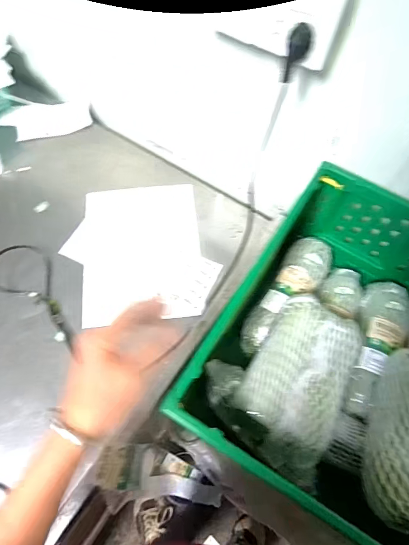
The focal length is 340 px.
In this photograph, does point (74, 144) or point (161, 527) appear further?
point (161, 527)

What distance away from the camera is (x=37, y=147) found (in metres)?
0.749

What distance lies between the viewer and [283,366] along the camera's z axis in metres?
0.437

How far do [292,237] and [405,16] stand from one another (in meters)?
0.333

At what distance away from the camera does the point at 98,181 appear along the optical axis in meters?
0.714

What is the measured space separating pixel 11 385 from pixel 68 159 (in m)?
0.468

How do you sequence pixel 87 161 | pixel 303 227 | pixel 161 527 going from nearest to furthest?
pixel 303 227, pixel 87 161, pixel 161 527

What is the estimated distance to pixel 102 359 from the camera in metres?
0.285

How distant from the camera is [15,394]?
20.89 inches

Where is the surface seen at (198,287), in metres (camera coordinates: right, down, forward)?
(-0.010, 0.027, 0.611)

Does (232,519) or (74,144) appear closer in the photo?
(74,144)

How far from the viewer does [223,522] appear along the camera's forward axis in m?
1.107

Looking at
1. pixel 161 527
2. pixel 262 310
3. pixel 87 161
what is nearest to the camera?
pixel 262 310

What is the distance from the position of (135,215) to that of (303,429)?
19.21 inches

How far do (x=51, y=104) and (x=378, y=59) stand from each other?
0.708m

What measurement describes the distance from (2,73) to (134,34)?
0.986ft

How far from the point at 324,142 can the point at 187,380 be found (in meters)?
0.391

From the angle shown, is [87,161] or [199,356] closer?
[199,356]

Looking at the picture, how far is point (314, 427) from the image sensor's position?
1.326 feet

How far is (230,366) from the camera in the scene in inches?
20.72

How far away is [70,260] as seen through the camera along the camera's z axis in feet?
2.058

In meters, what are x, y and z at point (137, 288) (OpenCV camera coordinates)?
(-0.120, 0.029, 0.611)

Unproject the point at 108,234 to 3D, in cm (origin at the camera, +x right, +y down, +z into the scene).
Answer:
(-18.7, -7.4, 66.4)
